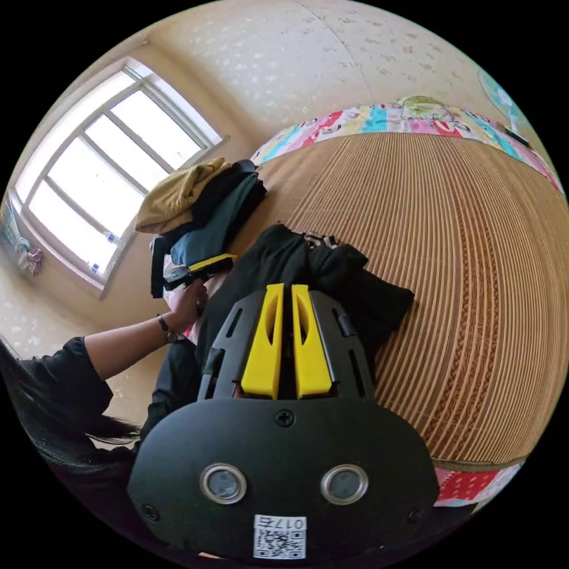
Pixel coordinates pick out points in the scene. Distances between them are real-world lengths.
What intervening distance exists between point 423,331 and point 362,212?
0.276m

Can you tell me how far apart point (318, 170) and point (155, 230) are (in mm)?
652

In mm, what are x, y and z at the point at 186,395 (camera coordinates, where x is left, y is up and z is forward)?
(305, -327, 411)

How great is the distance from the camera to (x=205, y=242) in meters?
0.523

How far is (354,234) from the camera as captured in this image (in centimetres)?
31.3

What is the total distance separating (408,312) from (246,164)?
3.948ft

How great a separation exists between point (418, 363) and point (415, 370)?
0.41 inches

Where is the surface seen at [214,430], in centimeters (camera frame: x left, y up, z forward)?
(2.2, -4.5, 3.9)

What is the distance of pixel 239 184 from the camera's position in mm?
569

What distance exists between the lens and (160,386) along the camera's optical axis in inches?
15.69

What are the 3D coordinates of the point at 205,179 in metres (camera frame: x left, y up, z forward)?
(0.281, 0.393, 0.479)

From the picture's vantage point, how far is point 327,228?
363mm

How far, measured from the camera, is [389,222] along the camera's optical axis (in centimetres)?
28.3

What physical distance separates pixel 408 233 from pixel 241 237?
0.485 meters

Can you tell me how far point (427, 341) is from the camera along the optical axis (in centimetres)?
16.9

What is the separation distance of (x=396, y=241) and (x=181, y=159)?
2382 mm

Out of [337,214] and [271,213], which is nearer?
[337,214]

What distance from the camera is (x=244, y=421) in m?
0.043

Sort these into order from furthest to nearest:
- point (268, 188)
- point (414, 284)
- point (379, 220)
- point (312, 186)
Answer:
point (268, 188) > point (312, 186) > point (379, 220) > point (414, 284)

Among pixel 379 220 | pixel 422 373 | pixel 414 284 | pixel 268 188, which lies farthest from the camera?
pixel 268 188

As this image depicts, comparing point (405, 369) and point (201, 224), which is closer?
point (405, 369)

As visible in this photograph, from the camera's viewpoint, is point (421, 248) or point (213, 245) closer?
point (421, 248)

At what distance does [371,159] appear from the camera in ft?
1.337
